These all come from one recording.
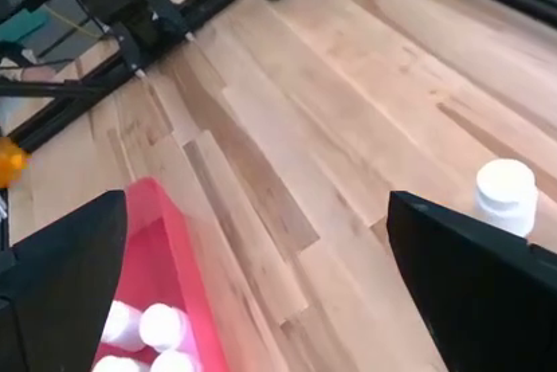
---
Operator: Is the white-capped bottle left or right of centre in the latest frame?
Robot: Right.
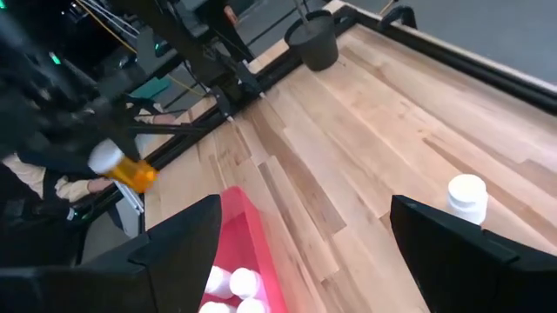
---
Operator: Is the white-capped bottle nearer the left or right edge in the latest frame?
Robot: Right.
